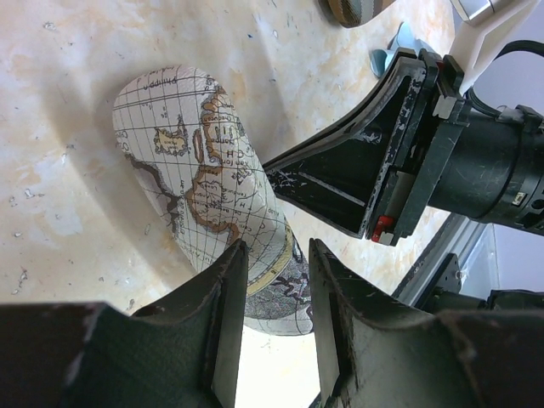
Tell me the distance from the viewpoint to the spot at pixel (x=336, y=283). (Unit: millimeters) 93 millimeters
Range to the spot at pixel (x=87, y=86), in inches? 6.5 inches
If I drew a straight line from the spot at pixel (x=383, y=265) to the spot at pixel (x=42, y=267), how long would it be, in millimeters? 323 millimeters
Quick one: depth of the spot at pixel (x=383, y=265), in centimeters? 37.7 centimeters
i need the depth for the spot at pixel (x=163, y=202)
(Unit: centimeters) 17.8 centimeters
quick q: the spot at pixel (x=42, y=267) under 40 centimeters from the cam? Yes
